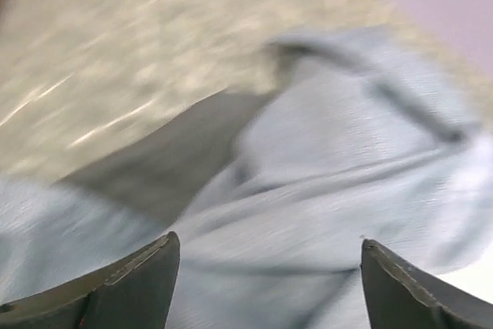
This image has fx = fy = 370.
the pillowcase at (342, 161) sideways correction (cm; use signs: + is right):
4.5
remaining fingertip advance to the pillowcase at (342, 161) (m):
0.102
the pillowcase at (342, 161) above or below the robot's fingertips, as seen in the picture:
above
